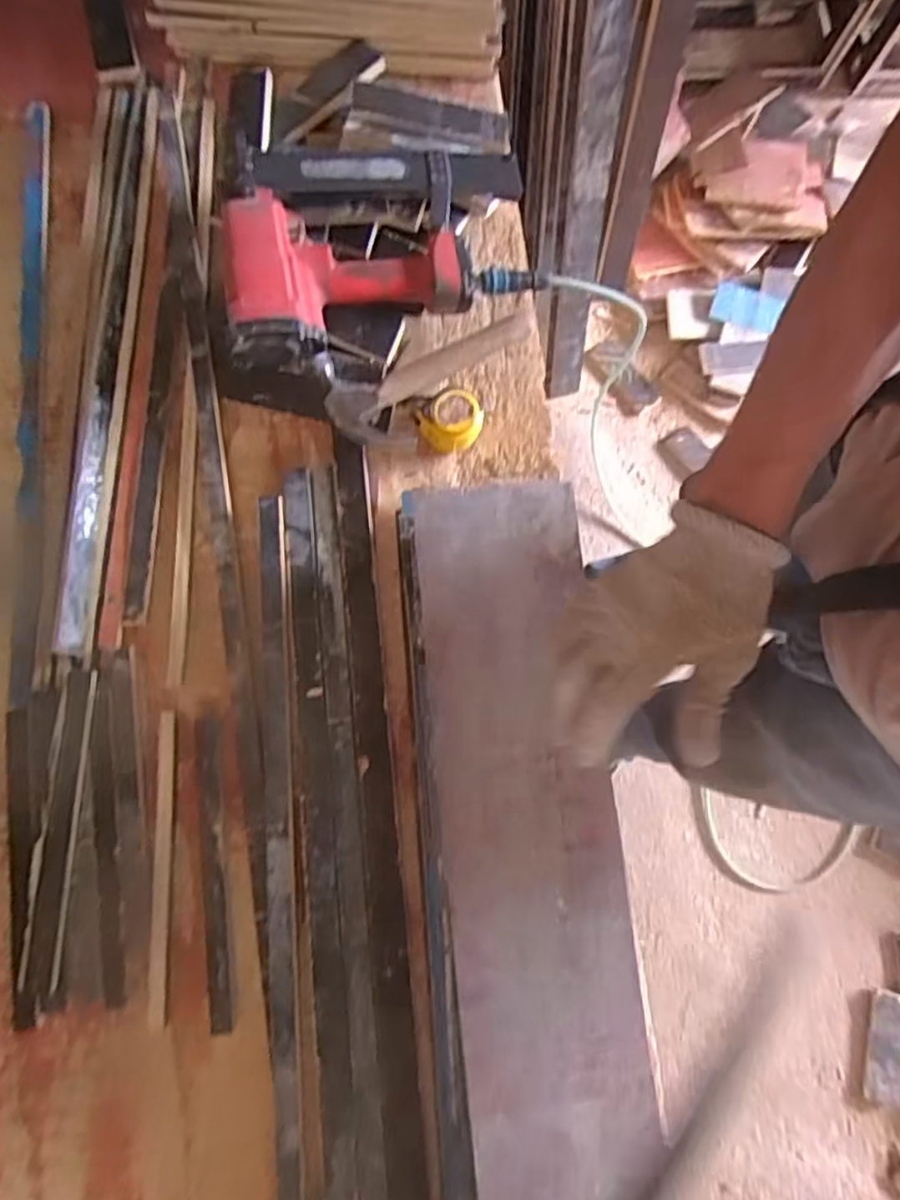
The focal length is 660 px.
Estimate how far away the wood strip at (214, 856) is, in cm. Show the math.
Opposite edges: (206, 715), (223, 1034)
Real size ≈ 30.4 cm
Apparent size = √((223 − 206)² + (1034 − 715)²) = 319 px
Distance from the camera = focal length × real size / apparent size = 660 × 30.4 / 319 = 62.9 cm
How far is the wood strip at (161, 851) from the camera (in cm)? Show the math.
Opposite edges: (169, 711), (155, 1029)
Real size ≈ 30.5 cm
Apparent size = √((169 − 155)² + (1029 − 711)²) = 318 px
Distance from the camera = focal length × real size / apparent size = 660 × 30.5 / 318 = 63.3 cm
